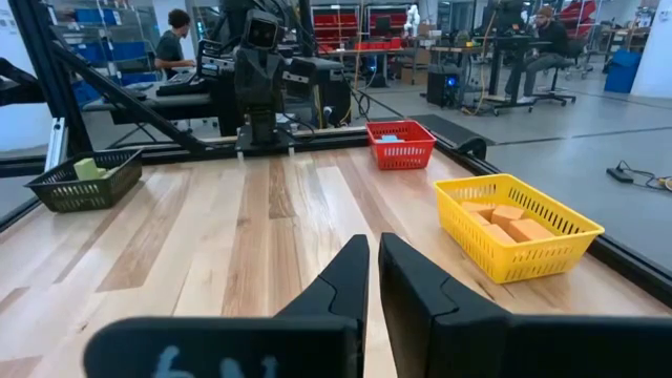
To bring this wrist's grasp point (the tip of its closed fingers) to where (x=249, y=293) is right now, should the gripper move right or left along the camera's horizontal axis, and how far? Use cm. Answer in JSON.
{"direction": "left", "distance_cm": 10.3}

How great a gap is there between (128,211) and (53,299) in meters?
0.192

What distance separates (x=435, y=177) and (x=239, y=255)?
0.358 meters

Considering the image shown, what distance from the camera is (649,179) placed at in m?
2.532

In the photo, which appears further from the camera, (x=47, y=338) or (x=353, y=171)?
(x=353, y=171)

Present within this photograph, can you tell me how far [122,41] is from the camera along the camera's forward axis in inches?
155.90

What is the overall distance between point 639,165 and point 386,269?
3647 millimetres

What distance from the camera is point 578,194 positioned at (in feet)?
7.672

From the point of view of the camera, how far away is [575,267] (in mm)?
362

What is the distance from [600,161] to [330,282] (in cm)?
359.0

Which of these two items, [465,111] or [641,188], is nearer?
[641,188]

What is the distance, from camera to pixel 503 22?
3.782 m

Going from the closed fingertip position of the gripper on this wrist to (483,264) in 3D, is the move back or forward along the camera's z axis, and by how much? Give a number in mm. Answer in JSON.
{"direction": "forward", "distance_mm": 243}

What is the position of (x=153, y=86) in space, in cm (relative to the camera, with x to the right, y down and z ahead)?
(-67.3, -37.4, 120.7)

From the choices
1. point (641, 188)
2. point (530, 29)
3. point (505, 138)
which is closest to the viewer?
point (641, 188)

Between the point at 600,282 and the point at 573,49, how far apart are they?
456.1 centimetres

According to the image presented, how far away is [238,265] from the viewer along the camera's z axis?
38.5 centimetres

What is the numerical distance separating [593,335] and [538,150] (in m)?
3.644

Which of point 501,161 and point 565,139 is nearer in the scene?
point 501,161

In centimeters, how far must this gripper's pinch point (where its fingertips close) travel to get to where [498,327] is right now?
7.3

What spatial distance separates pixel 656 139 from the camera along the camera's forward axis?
332.8 cm

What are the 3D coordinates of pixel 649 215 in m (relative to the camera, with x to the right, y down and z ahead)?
(1.900, 0.153, 2.071)

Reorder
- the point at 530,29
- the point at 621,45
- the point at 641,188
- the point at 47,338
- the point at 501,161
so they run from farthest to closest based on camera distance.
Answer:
1. the point at 621,45
2. the point at 530,29
3. the point at 501,161
4. the point at 641,188
5. the point at 47,338

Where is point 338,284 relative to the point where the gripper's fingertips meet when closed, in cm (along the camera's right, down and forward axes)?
(-1.1, 0.1, -3.9)

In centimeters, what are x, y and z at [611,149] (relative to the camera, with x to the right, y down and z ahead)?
(251.2, -38.4, 312.0)

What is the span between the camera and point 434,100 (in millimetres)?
4493

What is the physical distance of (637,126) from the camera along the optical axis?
11.954 ft
